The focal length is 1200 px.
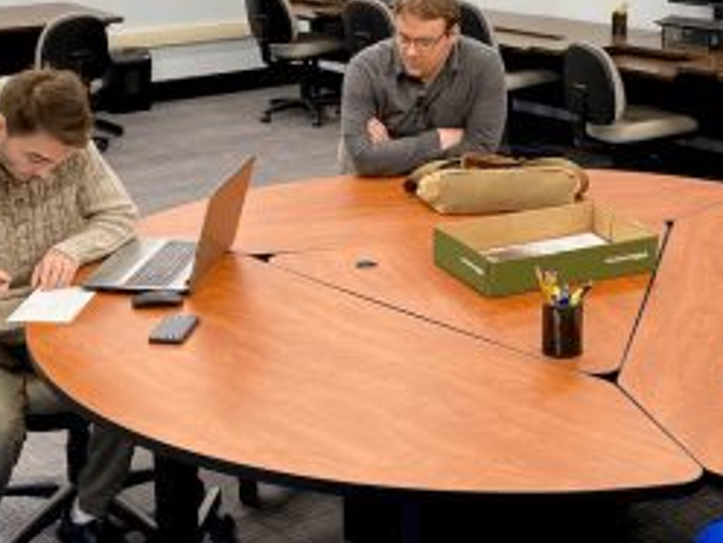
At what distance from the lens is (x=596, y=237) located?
8.74 feet

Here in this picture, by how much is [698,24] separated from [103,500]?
403 centimetres

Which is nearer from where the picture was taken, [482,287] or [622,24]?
[482,287]

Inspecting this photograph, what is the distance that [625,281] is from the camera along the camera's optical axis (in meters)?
2.49

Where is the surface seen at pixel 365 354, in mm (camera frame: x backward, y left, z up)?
(-2156, -9, -148)

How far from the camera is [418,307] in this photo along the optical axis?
2.37 m

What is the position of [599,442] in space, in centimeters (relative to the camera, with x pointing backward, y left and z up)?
(-180, -36, -26)

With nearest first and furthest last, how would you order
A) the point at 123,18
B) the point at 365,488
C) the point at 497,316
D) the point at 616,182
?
the point at 365,488 < the point at 497,316 < the point at 616,182 < the point at 123,18

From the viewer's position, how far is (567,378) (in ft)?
6.68

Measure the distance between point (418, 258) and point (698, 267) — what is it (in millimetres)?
607

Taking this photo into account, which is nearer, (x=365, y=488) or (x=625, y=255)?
(x=365, y=488)

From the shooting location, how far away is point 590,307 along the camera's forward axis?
235 centimetres

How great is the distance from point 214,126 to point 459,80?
4.16 metres

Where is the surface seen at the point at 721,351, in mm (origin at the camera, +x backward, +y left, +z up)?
(-2128, -644, -143)

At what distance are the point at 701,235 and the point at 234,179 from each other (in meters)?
1.09

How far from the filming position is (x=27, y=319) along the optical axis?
7.73ft

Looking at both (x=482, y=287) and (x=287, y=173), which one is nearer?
(x=482, y=287)

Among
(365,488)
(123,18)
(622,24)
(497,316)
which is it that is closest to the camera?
(365,488)

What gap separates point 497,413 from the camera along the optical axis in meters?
1.91

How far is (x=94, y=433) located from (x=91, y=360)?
0.56 m

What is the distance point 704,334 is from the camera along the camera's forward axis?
2.20 meters

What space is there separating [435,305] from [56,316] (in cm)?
74

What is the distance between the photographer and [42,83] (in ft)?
7.95
